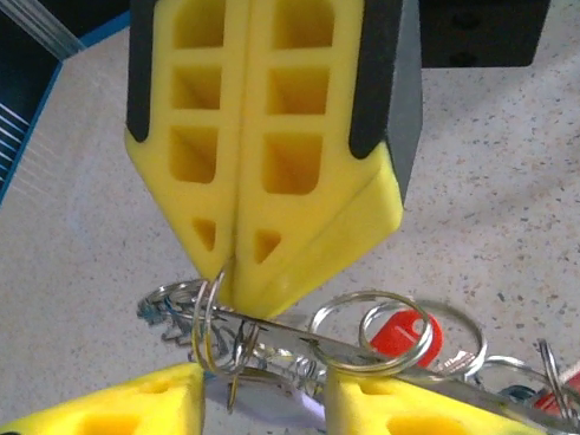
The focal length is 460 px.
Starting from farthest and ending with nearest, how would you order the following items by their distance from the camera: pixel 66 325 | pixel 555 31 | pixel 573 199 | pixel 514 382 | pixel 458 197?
pixel 66 325 > pixel 555 31 > pixel 458 197 > pixel 573 199 > pixel 514 382

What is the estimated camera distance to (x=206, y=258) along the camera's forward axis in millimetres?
84

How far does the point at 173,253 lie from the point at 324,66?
0.35m

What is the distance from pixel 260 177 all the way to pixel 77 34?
864 mm

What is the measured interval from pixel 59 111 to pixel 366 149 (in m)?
0.71

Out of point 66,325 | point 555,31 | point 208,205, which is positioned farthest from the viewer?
point 66,325

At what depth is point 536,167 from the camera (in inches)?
11.18

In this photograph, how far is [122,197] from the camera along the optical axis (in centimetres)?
47.6

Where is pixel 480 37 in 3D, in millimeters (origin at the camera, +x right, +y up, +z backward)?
(48, 45, -118)

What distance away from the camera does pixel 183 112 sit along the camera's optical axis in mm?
84

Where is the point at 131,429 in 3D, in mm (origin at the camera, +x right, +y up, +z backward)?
(-24, -32, -68)

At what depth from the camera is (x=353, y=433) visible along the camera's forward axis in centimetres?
6.9

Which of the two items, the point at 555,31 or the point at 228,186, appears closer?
the point at 228,186

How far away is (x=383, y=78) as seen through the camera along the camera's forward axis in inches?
2.78

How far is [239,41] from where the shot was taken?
79 mm

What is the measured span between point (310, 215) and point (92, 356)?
374 mm

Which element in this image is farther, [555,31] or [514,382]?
[555,31]

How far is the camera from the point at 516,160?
29.2 centimetres

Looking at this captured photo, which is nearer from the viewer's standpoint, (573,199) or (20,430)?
(20,430)

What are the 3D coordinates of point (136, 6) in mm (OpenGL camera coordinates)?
(-30, 41, -86)

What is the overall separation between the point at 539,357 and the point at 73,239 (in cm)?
43.8

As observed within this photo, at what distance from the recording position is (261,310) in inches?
3.41

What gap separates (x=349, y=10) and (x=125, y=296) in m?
0.38
